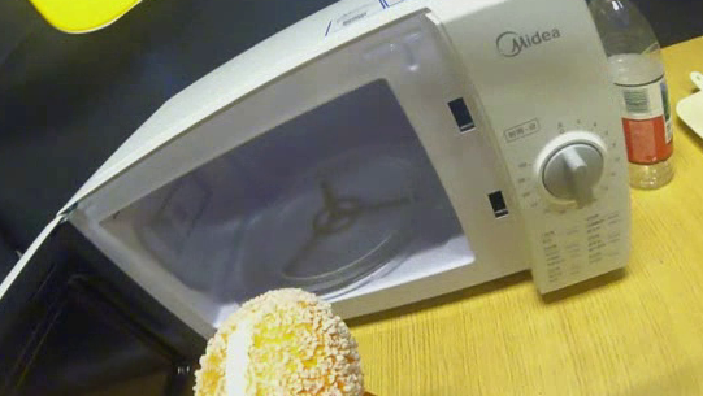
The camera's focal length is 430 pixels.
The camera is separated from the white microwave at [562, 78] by 17.9 centimeters.
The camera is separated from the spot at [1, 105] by 56.9 centimeters.
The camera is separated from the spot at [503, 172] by 23.2 centimeters.
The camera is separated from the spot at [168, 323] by 33.0 centimeters.
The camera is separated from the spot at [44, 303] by 23.1 centimeters.
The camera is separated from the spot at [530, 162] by 21.2 centimeters.
